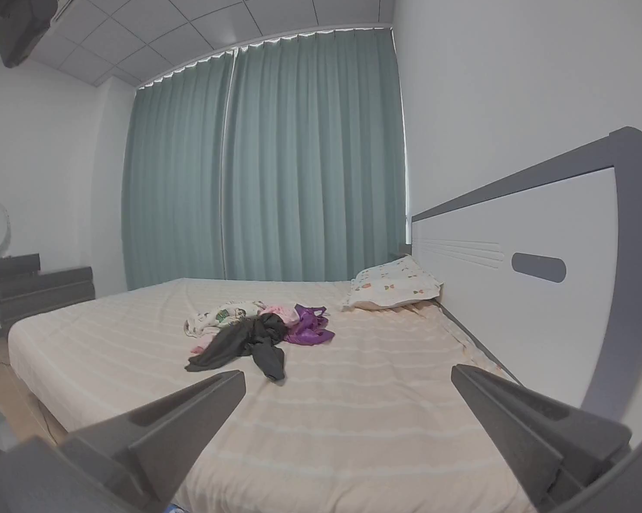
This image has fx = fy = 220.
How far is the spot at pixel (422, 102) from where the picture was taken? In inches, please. 42.6 inches
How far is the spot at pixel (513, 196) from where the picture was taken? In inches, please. 14.6 inches
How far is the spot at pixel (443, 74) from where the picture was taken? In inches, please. 27.4 inches
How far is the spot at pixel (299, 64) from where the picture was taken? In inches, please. 71.7 inches
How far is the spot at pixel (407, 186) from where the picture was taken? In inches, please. 67.2 inches
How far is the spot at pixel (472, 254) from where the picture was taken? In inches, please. 23.0 inches
